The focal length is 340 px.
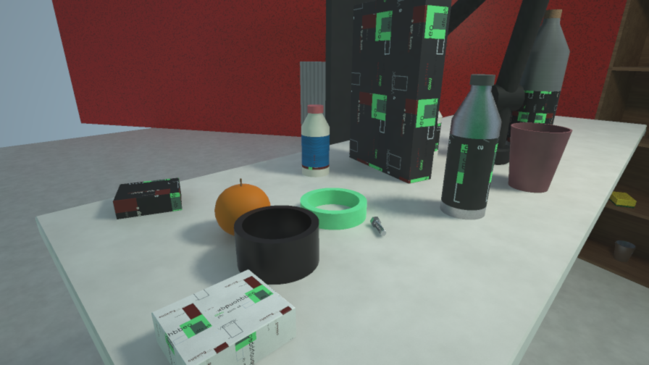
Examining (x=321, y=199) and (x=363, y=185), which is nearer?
(x=321, y=199)

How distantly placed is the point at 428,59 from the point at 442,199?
235 mm

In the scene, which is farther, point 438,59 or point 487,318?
point 438,59

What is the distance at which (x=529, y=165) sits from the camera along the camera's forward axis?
22.87 inches

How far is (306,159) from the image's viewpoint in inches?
26.13

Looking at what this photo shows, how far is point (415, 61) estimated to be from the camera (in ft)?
1.876

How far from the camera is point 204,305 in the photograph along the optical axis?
27.7 centimetres

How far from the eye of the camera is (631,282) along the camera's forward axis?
1.458m

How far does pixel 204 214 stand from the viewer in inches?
20.10

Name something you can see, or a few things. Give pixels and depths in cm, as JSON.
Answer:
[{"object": "cup", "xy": [535, 155], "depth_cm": 57.0}, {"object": "bolt", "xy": [377, 225], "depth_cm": 45.8}]

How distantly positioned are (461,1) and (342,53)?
93.2 cm

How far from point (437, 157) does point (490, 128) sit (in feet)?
1.174

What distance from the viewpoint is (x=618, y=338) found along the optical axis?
3.817 ft

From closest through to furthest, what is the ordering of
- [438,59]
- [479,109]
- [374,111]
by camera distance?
[479,109] → [438,59] → [374,111]

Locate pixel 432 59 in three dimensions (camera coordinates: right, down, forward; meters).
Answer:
(0.179, -0.204, 0.573)

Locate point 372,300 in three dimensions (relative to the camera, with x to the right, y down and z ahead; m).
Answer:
(0.046, 0.114, 0.330)

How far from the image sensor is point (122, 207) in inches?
19.25

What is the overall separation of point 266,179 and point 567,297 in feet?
4.479
